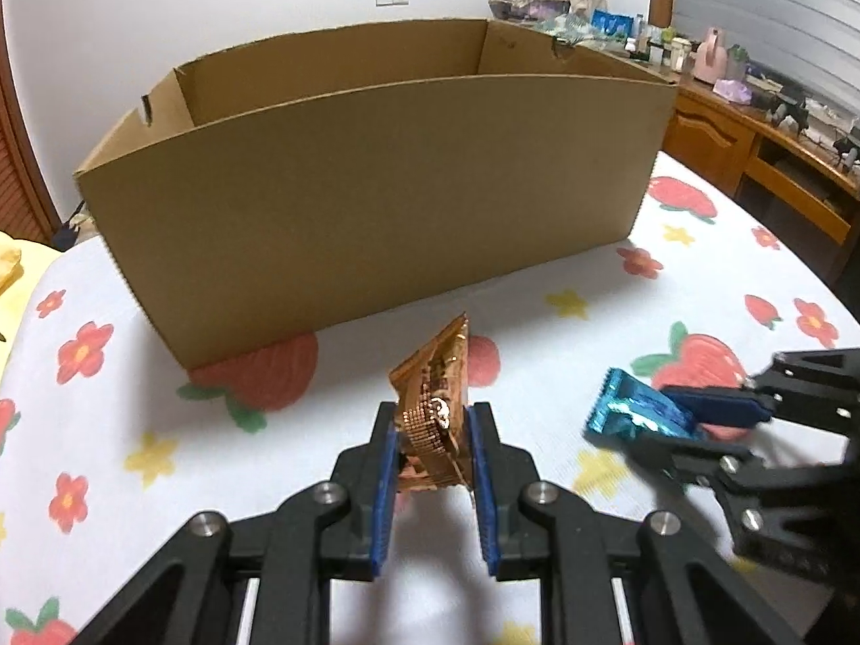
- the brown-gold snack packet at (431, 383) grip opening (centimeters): 2.0
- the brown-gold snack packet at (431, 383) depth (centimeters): 12.1
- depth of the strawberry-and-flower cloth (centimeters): 15.2
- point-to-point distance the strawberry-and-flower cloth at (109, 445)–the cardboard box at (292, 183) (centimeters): 16.7
